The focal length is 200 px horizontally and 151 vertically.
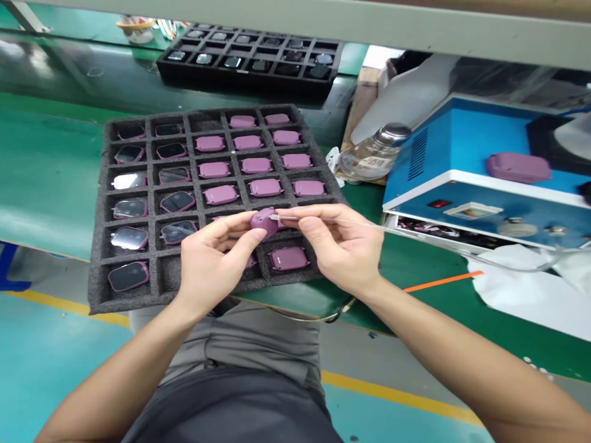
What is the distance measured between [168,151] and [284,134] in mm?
208

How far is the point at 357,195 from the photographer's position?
38.5 centimetres

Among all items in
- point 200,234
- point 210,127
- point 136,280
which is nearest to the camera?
point 200,234

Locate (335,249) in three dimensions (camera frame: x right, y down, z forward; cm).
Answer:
(3.6, 3.5, 20.2)

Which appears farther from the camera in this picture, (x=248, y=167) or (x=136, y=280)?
(x=248, y=167)

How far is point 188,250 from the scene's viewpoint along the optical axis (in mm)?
172

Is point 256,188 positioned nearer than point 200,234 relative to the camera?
No

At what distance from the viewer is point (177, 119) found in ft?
1.091

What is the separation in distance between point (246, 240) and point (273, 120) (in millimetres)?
334

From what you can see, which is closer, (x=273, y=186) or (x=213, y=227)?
(x=213, y=227)

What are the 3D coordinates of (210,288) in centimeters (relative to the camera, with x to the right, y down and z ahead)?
(-7.7, 8.2, 16.8)

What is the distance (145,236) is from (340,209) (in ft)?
0.821

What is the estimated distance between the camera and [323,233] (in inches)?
8.07

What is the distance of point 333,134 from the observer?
17.68 inches

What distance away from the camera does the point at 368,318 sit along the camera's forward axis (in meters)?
0.301

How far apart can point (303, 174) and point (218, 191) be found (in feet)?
0.495

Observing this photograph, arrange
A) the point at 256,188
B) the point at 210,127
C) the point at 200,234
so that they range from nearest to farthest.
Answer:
1. the point at 200,234
2. the point at 256,188
3. the point at 210,127

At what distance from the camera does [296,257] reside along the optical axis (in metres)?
0.270

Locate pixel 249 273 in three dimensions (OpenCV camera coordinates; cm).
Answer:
(-6.0, 9.2, 25.7)

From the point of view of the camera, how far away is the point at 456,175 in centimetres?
25.1

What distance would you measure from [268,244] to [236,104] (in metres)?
0.481

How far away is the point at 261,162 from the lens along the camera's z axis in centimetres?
33.0

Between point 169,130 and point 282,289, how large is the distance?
16.06 inches
